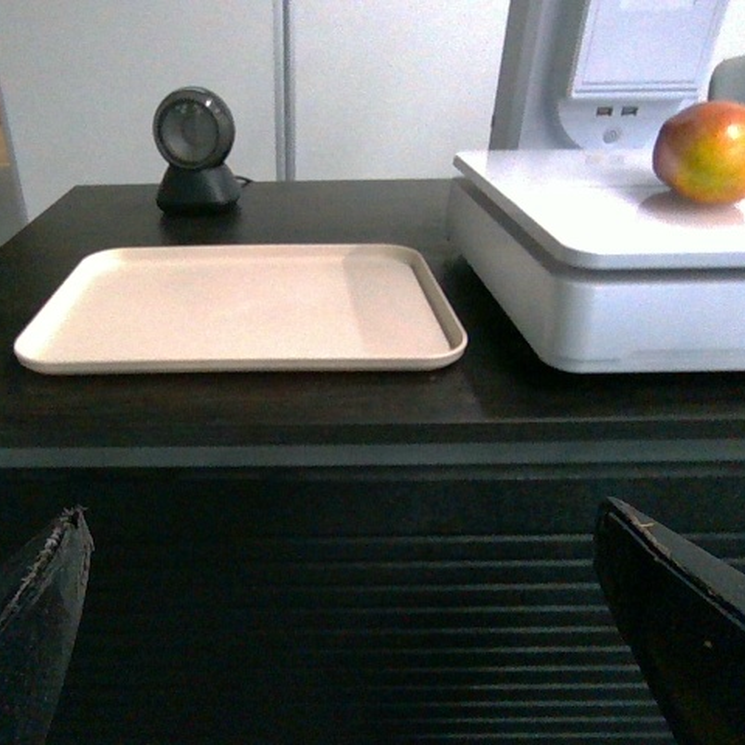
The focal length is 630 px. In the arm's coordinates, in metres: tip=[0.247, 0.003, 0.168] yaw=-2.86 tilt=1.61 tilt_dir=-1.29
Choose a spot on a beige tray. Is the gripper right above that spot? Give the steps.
Beige tray: pixel (183, 309)
Where the gripper would land: below the image
Offset right in the image ≈ -0.084 m
Offset up in the image ≈ 0.387 m
Image right, in the arm's axes = (cos(yaw), sin(yaw)) = (cos(-2.86), sin(-2.86)) = (-0.961, -0.278)
Image up, in the arm's axes = (-sin(yaw), cos(yaw)) = (0.278, -0.961)
Move = offset right × image right + offset up × image up = -0.084 × (-0.961, -0.278) + 0.387 × (0.278, -0.961) = (0.188, -0.349) m
New position = tip + move = (0.247, 0.003) + (0.188, -0.349) = (0.435, -0.346) m
Length of the move = √(0.188² + (-0.349)²) = 0.396 m
Lined up (within 0.02 m)? 0.396 ≥ 0.02, so no
